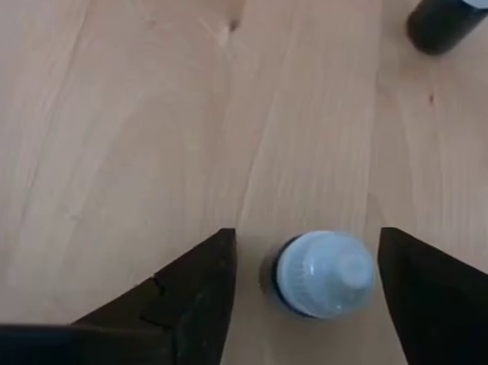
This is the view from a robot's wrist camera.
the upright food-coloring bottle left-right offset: Right 0.001 m
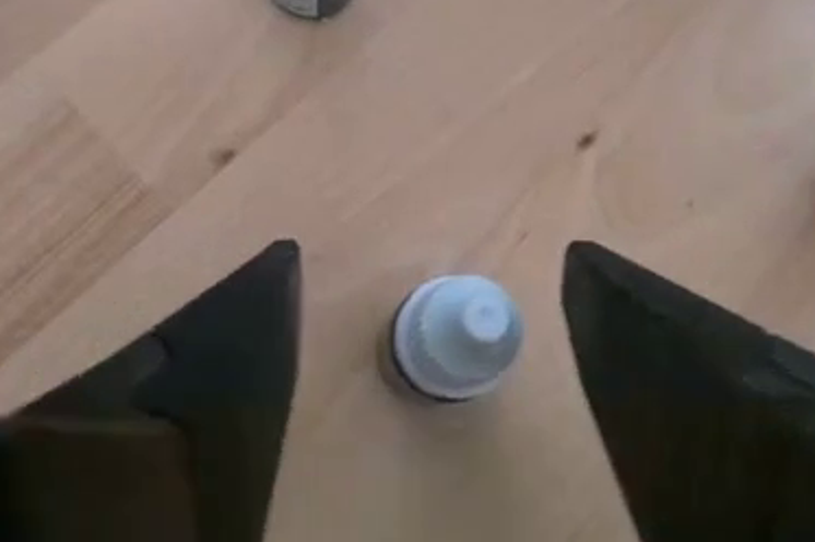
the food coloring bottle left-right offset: Right 0.003 m
